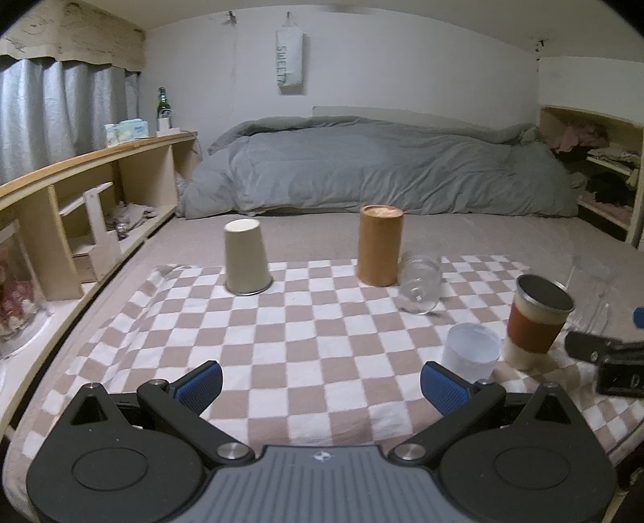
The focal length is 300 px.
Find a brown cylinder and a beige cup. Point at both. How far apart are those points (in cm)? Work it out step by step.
Brown cylinder: at (381, 222), depth ~ 43.9 cm
Beige cup: at (246, 266), depth ~ 46.2 cm
Gap in the image plane ~ 21.7 cm
Depth gap = 46.2 - 43.9 = 2.3 cm
Total distance = sqrt(gap in the image plane**2 + depth gap**2) = sqrt(21.7**2 + 2.3**2) = 21.8 cm
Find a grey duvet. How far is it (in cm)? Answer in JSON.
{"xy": [323, 162], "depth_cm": 105.6}
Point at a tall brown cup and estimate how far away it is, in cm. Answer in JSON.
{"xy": [542, 305], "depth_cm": 25.9}
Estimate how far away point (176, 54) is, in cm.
98.6
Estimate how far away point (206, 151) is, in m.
1.274
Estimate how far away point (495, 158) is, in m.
1.204
